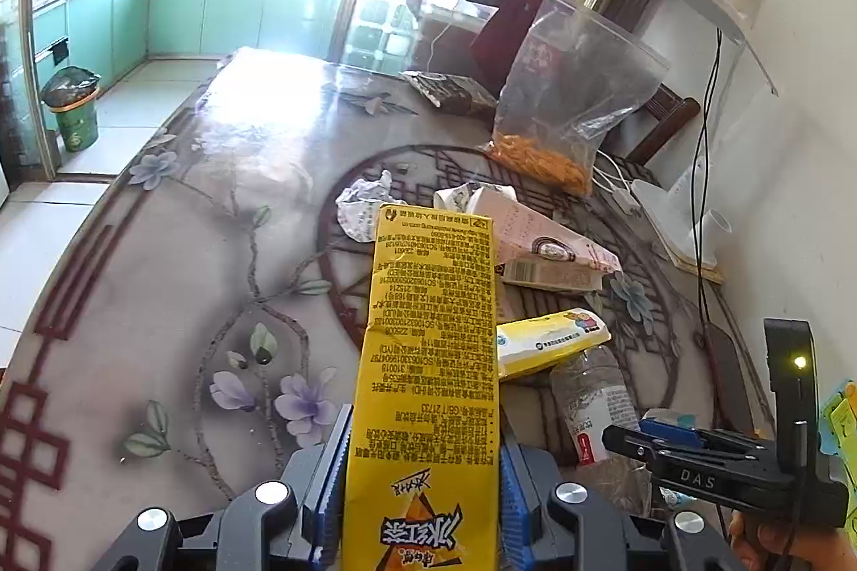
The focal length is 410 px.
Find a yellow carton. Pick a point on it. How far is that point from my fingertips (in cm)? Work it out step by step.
Where the fingertips would meet: pixel (421, 423), depth ≈ 13.1 cm
Yellow carton: pixel (419, 532), depth ≈ 8.5 cm
Forward = object depth - fingertip depth = 8.5 - 13.1 = -4.6 cm
Right of the fingertips ≈ 0.0 cm
Down from the fingertips ≈ 1.5 cm
Total distance = sqrt(forward^2 + right^2 + down^2) = sqrt((-4.6)^2 + 0.0^2 + 1.5^2) = 4.8 cm
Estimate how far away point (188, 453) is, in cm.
21.3
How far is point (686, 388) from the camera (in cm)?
39.3
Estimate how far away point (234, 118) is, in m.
0.424
